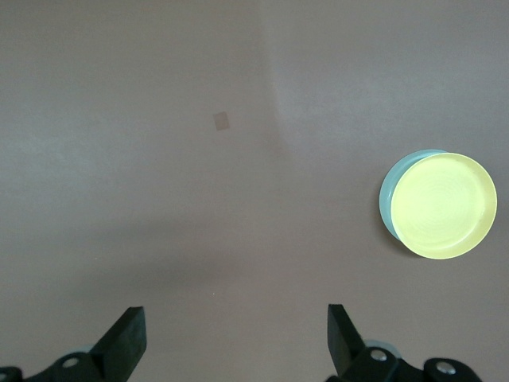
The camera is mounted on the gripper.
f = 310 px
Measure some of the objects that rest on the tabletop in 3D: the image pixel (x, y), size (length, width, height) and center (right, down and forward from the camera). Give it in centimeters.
- blue bowl: [394, 174]; [17.2, 6.9, 2.3]; [26.4, -1.0, 54.7] cm

